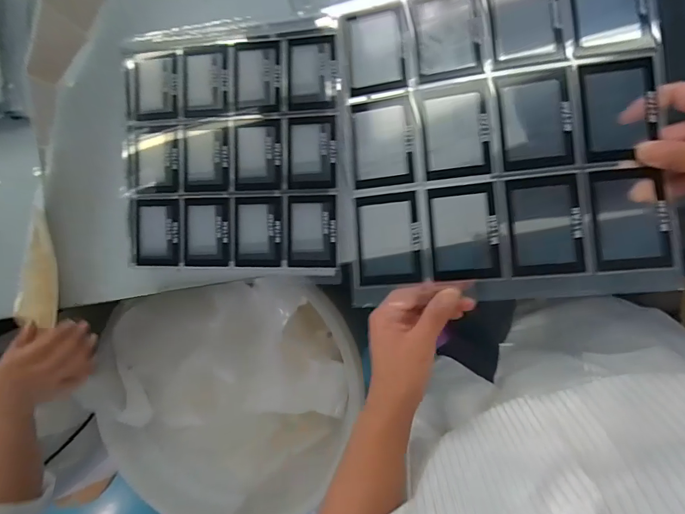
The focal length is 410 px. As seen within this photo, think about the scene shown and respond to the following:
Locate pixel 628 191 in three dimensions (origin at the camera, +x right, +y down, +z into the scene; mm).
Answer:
(244, -55, 349)

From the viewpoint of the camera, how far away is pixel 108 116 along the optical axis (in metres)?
0.588

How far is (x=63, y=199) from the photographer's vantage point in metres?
0.552

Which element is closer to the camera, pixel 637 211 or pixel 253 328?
pixel 637 211

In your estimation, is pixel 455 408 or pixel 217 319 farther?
pixel 217 319

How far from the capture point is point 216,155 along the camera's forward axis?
501mm

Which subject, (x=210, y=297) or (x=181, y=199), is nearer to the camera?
(x=181, y=199)

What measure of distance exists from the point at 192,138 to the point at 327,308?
1.143 ft

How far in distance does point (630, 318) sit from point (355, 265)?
0.325 meters

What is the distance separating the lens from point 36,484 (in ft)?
1.950

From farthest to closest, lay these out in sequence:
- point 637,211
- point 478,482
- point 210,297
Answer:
point 210,297 → point 637,211 → point 478,482

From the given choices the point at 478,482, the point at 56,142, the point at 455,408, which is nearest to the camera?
the point at 478,482

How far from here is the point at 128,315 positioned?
2.628 ft

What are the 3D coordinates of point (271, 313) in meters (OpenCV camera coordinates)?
(-0.144, 0.115, 0.836)

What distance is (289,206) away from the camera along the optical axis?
490 millimetres

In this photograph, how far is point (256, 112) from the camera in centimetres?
49.5

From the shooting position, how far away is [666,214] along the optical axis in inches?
13.43

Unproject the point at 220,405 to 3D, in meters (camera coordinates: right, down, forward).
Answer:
(-0.247, 0.301, 0.831)

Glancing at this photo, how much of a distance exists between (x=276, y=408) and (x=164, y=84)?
0.643 m

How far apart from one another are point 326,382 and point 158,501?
16.65 inches

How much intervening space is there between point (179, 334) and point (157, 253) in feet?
1.301

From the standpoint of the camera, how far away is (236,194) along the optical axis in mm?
500

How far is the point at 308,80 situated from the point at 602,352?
1.408 ft
